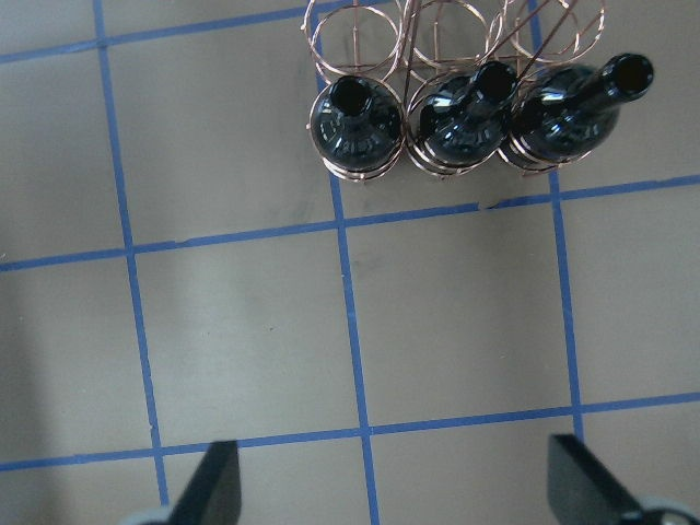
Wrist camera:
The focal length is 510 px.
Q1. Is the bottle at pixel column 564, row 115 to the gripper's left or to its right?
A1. right

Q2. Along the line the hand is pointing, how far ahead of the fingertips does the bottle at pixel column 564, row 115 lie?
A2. ~23.2 centimetres

